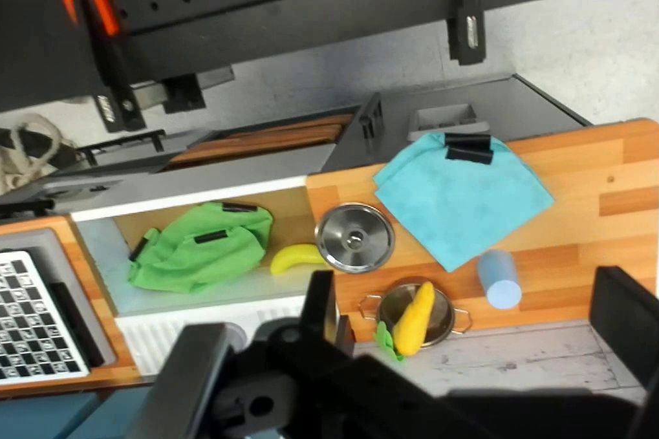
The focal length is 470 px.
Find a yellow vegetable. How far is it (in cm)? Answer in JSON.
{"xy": [412, 325], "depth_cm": 57.7}
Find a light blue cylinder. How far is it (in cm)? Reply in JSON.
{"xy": [496, 262], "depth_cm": 56.5}
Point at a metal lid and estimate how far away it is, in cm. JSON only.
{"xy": [355, 233], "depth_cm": 59.2}
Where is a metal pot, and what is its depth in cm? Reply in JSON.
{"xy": [398, 298], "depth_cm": 61.3}
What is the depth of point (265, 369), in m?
0.11
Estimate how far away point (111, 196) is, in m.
0.73
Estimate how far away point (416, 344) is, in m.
0.59
